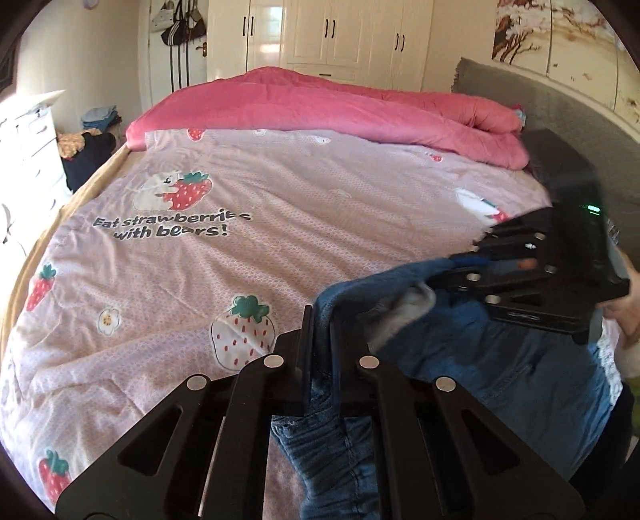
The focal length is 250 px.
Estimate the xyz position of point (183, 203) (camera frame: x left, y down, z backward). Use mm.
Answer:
(206, -78, -327)

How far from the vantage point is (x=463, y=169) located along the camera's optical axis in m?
0.54

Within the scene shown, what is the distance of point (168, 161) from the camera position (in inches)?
17.43

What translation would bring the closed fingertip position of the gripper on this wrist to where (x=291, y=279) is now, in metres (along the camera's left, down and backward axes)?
(0.027, -0.011, -0.117)

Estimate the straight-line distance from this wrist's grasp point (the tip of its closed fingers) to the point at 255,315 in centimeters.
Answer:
9.9

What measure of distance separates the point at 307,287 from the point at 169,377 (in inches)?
6.10

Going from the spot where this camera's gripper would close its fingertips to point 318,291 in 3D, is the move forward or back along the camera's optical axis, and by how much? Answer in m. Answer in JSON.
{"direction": "forward", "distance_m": 0.110}

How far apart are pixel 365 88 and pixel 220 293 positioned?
4.202 ft

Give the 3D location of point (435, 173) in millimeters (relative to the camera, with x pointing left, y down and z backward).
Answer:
(-258, -181, -479)

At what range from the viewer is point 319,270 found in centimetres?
25.9

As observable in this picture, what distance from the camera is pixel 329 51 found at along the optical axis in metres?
1.86

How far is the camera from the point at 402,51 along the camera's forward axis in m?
1.91

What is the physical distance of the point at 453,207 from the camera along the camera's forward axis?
38.9 cm

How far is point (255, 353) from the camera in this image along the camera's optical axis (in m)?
0.19

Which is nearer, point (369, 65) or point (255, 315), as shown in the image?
point (255, 315)

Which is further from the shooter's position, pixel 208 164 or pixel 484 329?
pixel 208 164

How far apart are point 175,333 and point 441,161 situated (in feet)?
2.12

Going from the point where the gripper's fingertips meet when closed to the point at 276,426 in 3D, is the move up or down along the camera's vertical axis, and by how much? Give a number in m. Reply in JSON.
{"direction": "down", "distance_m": 0.085}

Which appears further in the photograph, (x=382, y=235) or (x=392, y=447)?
(x=382, y=235)

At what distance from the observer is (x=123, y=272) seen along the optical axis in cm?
21.7

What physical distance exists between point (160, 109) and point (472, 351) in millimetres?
880

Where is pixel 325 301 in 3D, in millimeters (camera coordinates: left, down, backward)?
(-3, 24, -128)

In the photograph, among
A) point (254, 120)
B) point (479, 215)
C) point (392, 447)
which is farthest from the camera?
point (254, 120)

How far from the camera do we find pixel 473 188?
463mm

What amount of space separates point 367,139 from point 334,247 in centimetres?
42.5

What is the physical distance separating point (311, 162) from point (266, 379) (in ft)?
1.40

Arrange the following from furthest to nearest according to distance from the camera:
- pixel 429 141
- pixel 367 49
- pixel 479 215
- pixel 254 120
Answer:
pixel 367 49 > pixel 429 141 > pixel 254 120 > pixel 479 215
